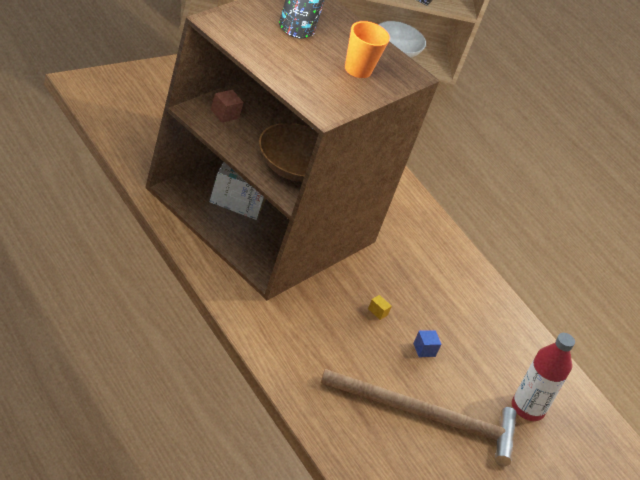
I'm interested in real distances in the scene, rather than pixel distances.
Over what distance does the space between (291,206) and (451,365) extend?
1.336 feet

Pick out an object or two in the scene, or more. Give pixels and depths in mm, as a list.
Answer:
- bottle (544, 379): 2325 mm
- block (427, 343): 2416 mm

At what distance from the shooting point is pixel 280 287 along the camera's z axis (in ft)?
8.01

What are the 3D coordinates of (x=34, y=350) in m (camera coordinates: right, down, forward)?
(-0.663, 0.256, 3.232)

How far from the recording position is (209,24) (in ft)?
7.60

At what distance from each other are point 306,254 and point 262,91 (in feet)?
1.07

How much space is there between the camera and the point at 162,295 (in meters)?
3.47

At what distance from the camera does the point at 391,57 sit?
94.01 inches

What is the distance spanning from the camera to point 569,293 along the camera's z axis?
12.748ft

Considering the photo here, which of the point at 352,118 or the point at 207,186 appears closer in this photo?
the point at 352,118

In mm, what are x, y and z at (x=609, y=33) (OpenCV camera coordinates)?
(1037, -740, 4990)

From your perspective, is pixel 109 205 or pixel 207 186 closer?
pixel 207 186

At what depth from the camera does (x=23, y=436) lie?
304.8 cm

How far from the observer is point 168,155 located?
2.53 meters

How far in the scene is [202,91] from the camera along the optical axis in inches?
97.62

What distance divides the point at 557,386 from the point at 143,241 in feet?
5.04

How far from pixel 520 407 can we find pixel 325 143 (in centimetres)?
58.0

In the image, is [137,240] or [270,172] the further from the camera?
[137,240]
